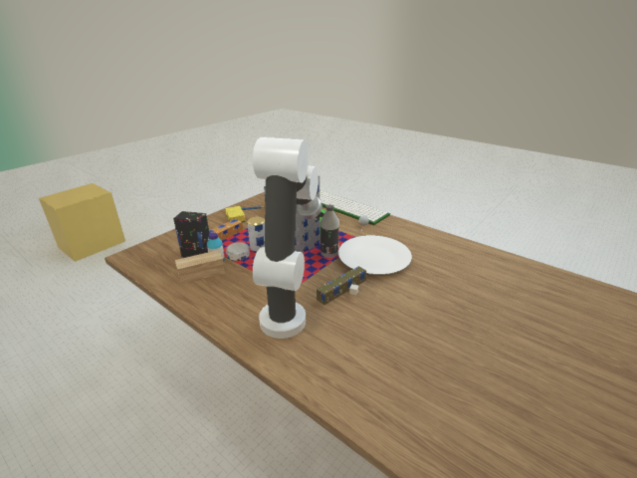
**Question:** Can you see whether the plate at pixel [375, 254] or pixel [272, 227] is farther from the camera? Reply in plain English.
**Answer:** The plate at pixel [375, 254] lies farther out.

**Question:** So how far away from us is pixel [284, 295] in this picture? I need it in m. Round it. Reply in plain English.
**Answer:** Approximately 1.0 m.

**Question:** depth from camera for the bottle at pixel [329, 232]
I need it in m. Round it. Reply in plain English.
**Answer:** Roughly 1.4 m.

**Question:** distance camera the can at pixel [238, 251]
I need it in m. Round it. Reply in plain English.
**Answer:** It's about 1.4 m away.

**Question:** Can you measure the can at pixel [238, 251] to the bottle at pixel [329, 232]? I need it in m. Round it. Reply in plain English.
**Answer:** I'd say 0.3 m.

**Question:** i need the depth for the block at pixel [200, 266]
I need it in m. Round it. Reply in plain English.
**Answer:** Close to 1.3 m.

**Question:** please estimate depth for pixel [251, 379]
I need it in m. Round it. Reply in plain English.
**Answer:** Looks like 1.8 m.

